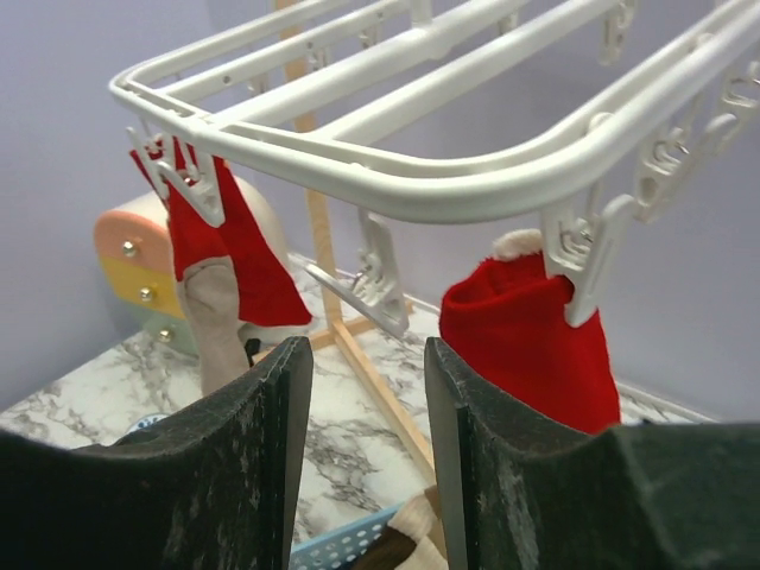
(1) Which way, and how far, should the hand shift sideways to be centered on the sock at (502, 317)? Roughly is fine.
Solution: The lateral offset of the sock at (502, 317) from the gripper fingertips is 5 cm right.
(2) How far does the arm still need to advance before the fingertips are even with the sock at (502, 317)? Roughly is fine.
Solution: The along-axis distance from the fingertips to the sock at (502, 317) works out to 2 cm.
